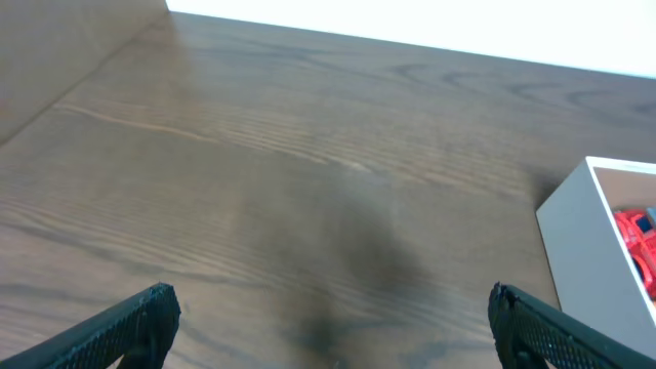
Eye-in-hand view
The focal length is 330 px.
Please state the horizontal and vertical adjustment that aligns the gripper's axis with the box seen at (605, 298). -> right 23.1 cm / down 13.6 cm
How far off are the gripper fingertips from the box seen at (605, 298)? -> approximately 30.1 cm
